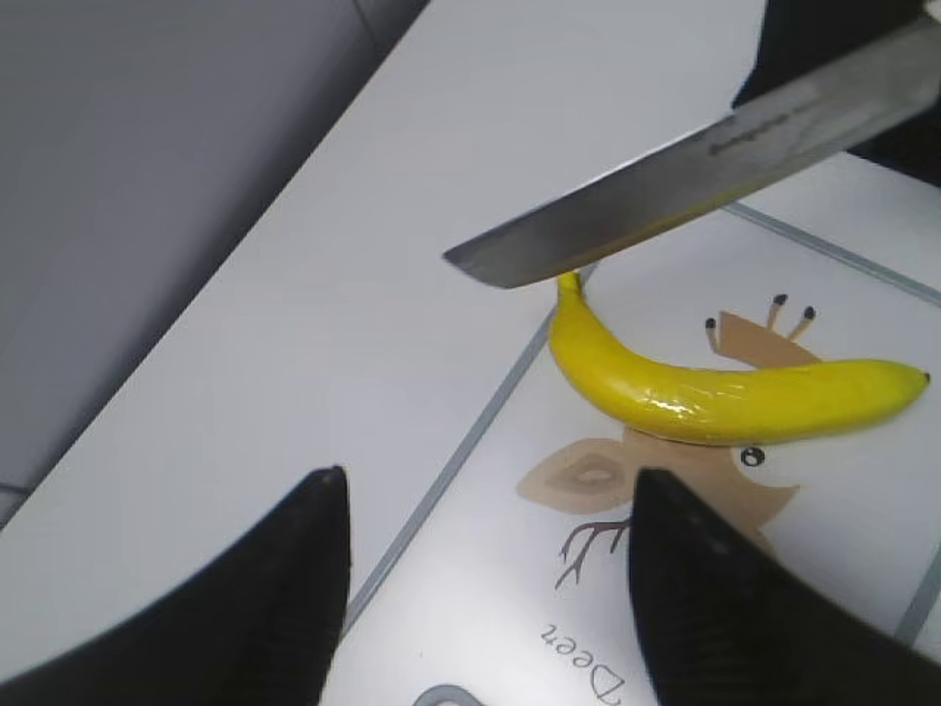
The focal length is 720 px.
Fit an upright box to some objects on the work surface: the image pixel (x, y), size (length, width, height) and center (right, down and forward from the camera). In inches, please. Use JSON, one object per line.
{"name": "yellow banana", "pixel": [769, 405], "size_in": [7.1, 2.8, 1.4], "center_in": [4.8, 0.6, 14.3]}

